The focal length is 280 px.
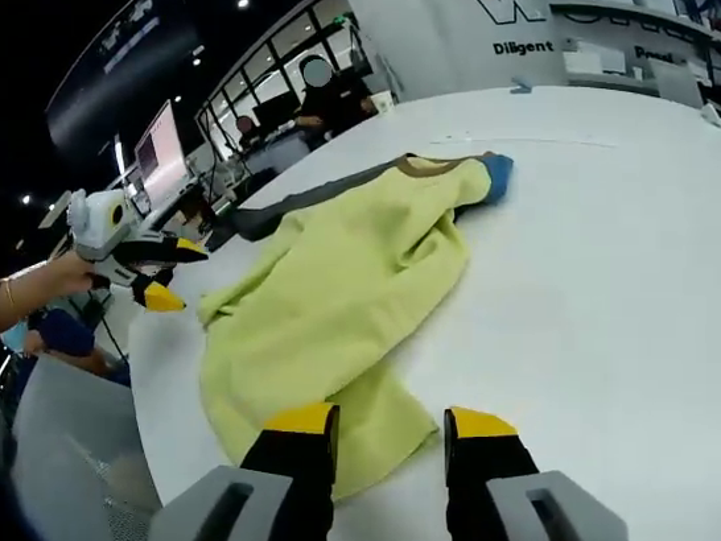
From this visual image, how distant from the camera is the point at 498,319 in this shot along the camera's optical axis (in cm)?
14.6

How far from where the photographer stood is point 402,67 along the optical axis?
6.723ft

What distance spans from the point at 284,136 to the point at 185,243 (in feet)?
7.107

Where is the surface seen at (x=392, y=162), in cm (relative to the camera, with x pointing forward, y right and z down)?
(38.0, 4.5, -15.5)

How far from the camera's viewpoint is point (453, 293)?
0.575ft

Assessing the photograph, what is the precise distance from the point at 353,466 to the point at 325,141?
232.7 cm

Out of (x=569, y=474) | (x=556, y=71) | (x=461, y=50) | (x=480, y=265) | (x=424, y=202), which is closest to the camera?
(x=569, y=474)

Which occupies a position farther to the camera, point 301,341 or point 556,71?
point 556,71

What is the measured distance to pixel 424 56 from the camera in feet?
6.231

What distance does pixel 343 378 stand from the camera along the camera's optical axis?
14.2cm

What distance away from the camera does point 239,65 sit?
3.740 m

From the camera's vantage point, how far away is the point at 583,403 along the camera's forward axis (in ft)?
0.290

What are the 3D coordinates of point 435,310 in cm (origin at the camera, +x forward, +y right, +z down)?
(17.0, 4.7, 2.5)

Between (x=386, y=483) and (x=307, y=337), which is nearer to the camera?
(x=386, y=483)

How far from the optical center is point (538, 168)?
250 millimetres

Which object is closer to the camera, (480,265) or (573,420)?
(573,420)

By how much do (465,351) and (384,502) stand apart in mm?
91

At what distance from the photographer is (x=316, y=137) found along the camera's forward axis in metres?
2.071

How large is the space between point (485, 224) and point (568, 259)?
0.078 m

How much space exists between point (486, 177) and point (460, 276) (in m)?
0.104

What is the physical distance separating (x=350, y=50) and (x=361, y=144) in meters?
2.282

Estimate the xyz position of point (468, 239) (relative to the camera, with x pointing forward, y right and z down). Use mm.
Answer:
(209, 85, -25)

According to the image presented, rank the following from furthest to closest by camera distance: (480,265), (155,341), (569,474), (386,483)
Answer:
1. (155,341)
2. (480,265)
3. (386,483)
4. (569,474)
